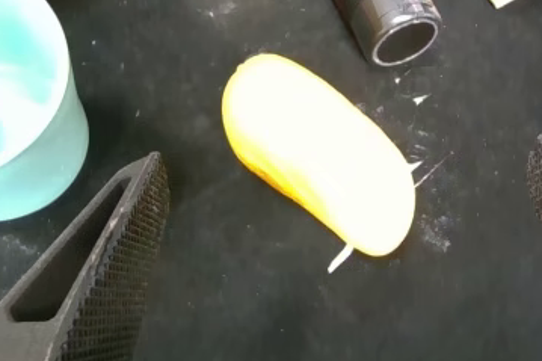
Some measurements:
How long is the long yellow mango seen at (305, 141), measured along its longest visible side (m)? I'd say 0.115 metres.
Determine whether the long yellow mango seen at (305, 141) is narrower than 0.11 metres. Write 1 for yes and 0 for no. 1
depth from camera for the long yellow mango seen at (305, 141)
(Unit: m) Somewhere near 0.232 metres.
